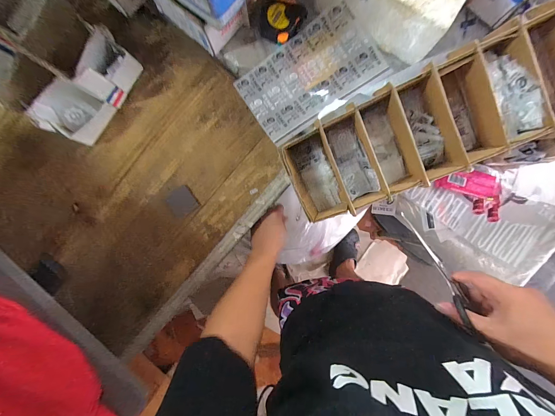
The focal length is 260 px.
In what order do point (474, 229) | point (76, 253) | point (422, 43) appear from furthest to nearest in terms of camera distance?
1. point (76, 253)
2. point (474, 229)
3. point (422, 43)

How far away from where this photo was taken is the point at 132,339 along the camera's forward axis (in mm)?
563

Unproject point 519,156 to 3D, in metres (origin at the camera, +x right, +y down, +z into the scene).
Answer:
(0.436, -0.093, 0.465)

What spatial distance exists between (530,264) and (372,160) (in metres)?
0.387

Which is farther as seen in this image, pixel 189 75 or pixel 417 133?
pixel 189 75

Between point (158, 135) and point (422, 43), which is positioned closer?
point (422, 43)

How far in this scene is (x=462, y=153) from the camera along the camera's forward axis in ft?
1.324

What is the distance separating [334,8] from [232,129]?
0.286 meters

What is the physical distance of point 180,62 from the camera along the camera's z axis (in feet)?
1.779

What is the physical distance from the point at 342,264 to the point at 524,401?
99.6cm

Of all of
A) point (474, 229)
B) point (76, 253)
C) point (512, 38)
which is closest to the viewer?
point (512, 38)

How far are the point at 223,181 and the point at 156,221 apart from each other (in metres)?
0.167

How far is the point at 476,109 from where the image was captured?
42.4 centimetres

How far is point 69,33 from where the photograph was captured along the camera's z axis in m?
0.484

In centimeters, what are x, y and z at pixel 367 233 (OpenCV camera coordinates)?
(45.2, 12.8, 130.6)

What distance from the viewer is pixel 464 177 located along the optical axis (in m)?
0.488

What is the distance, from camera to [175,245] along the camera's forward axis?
0.549 meters

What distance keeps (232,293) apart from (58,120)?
0.480 m

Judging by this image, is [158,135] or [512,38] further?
[158,135]

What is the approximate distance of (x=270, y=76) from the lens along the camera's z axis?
0.506m

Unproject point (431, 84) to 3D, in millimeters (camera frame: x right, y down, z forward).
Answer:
(242, -194, 407)

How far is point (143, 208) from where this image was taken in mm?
552

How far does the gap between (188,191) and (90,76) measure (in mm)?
259
